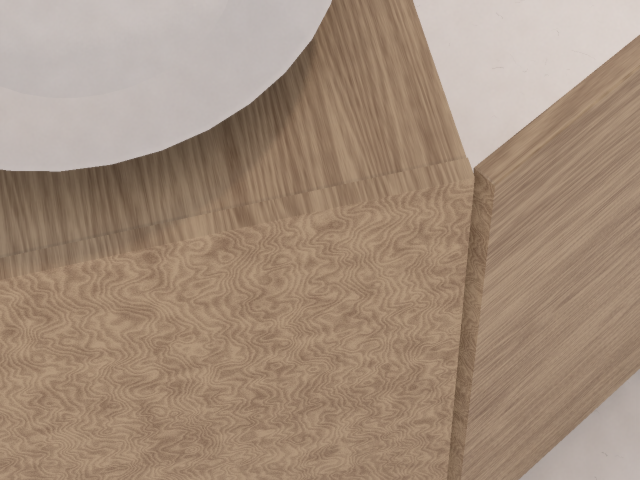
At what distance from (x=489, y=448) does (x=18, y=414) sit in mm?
364

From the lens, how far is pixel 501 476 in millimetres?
1033

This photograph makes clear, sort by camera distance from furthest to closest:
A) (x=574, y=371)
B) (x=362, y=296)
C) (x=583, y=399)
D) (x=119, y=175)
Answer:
1. (x=583, y=399)
2. (x=574, y=371)
3. (x=362, y=296)
4. (x=119, y=175)

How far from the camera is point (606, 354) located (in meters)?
1.008

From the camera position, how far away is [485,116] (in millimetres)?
1274

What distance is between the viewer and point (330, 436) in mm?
846

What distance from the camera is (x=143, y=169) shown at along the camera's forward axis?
2.085 feet

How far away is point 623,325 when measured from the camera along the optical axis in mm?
985

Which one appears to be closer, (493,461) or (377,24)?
(377,24)

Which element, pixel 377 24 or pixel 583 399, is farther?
pixel 583 399

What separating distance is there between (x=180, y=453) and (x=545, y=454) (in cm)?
38.8

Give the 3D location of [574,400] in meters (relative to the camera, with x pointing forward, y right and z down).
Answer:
(1.036, 0.197, 0.124)

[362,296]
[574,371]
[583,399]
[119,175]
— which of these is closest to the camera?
[119,175]

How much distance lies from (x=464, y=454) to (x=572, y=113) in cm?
34.0

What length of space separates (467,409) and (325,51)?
28.4 centimetres

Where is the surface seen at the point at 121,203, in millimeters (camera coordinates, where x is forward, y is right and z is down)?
(626, -93, -17)

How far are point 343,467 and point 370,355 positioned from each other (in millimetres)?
162

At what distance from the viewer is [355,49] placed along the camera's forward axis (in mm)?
666

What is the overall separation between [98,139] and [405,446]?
359 mm

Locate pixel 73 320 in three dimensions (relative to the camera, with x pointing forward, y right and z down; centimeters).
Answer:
(65.3, -12.0, 3.9)

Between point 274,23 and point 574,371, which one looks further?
point 574,371

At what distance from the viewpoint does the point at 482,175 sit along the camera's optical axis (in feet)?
2.053

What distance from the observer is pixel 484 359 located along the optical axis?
2.608 ft
